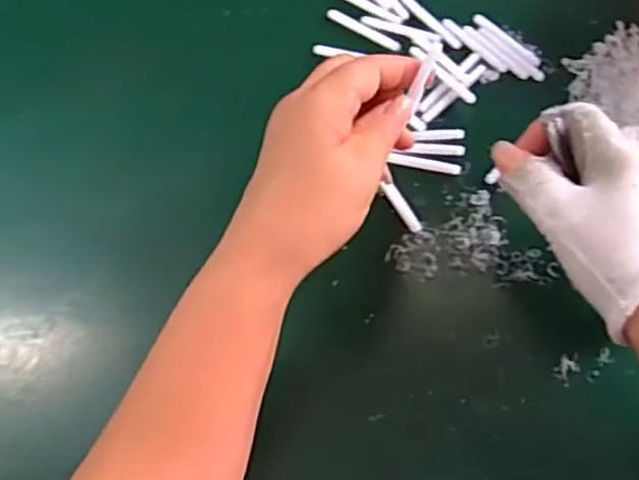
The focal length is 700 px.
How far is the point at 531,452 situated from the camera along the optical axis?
0.387 m

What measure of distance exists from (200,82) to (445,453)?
297mm

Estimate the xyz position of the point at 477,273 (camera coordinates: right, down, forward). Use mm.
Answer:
(97, 20, 420)

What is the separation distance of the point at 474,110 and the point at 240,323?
0.217 m

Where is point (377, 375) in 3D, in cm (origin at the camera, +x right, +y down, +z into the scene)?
(3.6, 7.6, 41.6)

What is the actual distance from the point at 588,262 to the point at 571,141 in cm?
6.8

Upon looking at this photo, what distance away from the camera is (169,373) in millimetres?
346

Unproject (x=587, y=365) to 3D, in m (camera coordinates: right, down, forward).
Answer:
(0.154, 0.072, 0.392)

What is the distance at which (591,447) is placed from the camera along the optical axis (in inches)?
14.88

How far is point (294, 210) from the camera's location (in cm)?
34.0

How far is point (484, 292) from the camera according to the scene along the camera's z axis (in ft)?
1.363

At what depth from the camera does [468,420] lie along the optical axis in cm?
39.8

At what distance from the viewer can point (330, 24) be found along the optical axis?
0.498 metres

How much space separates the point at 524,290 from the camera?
412 mm

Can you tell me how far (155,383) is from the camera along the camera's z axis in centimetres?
34.7
